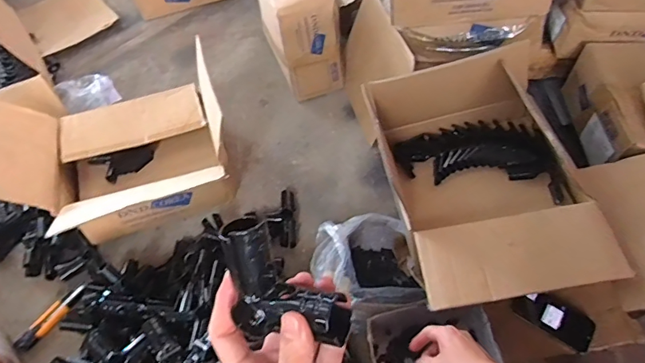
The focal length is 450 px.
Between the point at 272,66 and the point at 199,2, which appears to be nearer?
the point at 272,66

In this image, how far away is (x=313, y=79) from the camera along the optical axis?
1166 millimetres

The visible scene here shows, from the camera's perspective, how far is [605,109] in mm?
850

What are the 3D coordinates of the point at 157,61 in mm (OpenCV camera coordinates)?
(-500, -364, 1376)

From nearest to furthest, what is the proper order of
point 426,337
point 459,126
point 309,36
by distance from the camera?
1. point 426,337
2. point 459,126
3. point 309,36

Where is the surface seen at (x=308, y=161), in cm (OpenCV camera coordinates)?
(-3.5, -4.9, 111.0)

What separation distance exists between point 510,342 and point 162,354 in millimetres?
596

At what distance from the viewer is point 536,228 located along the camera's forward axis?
688 millimetres

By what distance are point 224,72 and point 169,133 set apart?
358 mm

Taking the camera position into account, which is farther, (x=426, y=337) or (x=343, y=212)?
(x=343, y=212)

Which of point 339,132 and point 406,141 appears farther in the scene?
point 339,132

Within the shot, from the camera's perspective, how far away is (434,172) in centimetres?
88.8

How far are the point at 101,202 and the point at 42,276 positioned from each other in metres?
0.278

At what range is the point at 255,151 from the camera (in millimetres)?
1125

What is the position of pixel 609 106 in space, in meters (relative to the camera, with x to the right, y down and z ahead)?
(0.555, -0.145, 0.843)

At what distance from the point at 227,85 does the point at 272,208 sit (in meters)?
0.466

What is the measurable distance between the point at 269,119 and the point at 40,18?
0.891 metres

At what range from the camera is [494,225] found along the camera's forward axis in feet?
2.291

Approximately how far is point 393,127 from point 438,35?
22.0cm

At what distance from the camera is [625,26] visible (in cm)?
87.8

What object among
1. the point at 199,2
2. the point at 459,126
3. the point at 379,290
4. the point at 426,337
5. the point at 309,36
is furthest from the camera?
the point at 199,2

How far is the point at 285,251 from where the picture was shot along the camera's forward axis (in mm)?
953

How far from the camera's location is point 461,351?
0.595 m
